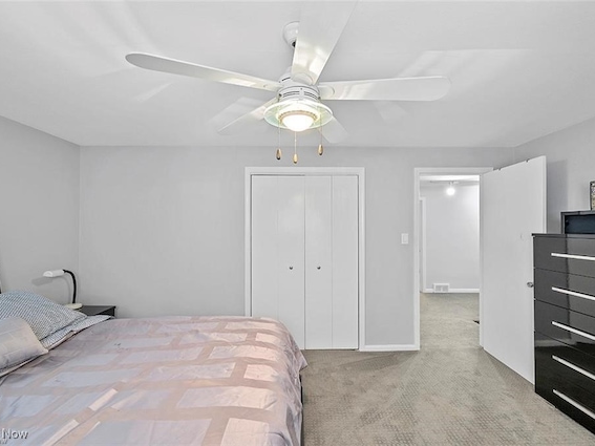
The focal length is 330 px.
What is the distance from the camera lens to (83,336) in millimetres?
2380

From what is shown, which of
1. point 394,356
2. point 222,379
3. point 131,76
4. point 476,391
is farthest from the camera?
point 394,356

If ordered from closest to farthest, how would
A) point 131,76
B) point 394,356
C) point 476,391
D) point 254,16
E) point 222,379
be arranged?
point 254,16 → point 222,379 → point 131,76 → point 476,391 → point 394,356

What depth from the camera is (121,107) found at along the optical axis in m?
2.51

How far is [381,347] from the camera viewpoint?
368cm

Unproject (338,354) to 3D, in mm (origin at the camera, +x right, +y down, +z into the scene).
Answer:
(450, 1430, 3594)

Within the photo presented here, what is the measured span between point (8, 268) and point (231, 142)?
224 centimetres

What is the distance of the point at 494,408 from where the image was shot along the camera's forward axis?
8.16 ft

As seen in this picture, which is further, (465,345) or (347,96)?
(465,345)

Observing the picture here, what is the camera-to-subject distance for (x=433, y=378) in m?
3.00

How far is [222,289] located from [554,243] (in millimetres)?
3136

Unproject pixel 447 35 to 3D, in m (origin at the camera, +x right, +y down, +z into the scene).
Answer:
(0.69, -0.86, 1.50)

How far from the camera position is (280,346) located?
2.22 meters

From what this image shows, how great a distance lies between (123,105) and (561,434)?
3.82 meters

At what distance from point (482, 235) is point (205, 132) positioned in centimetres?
322

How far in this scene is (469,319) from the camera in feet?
15.9

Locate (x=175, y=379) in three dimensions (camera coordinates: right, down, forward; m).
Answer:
(-0.61, 0.79, 1.69)

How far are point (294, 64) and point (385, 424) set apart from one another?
236cm

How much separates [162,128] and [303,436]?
9.03 ft

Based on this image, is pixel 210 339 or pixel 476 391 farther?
pixel 476 391

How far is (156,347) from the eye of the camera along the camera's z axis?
2140 mm

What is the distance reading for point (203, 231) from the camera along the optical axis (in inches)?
148

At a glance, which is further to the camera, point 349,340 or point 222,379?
point 349,340
